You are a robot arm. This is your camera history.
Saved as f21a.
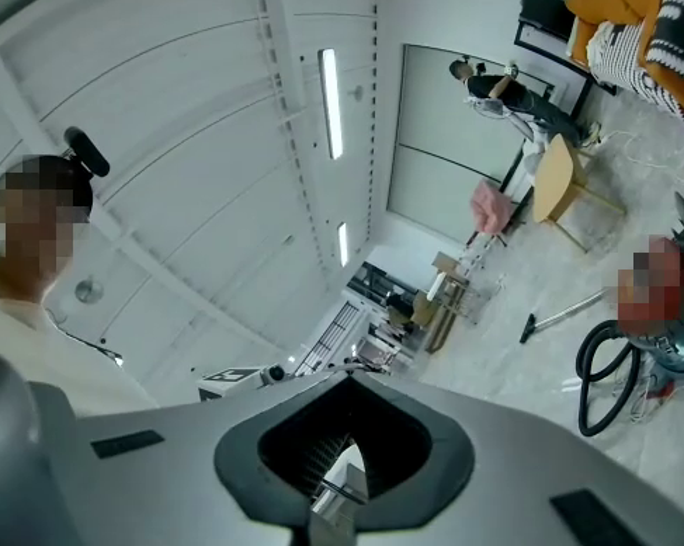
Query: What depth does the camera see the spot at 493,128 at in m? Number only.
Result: 2.39
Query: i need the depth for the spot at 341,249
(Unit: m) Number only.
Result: 3.89
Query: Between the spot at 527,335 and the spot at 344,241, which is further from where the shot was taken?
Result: spot at 344,241
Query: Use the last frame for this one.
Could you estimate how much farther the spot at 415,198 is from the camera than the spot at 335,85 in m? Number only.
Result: 2.59
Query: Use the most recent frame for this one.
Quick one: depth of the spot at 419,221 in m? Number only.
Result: 4.71
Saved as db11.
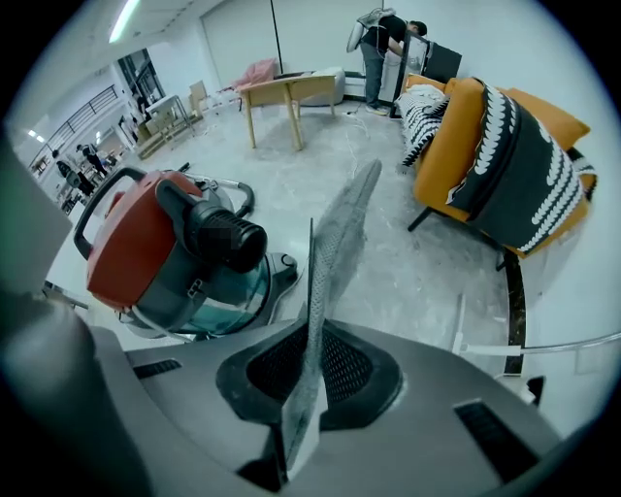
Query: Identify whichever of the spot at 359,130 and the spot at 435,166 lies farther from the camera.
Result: spot at 359,130
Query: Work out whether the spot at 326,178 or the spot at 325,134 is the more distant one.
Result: spot at 325,134
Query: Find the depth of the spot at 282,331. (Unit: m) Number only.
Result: 0.08
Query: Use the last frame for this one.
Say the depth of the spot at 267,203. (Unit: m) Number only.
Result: 0.68
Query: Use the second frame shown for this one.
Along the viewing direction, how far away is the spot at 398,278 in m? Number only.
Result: 0.47
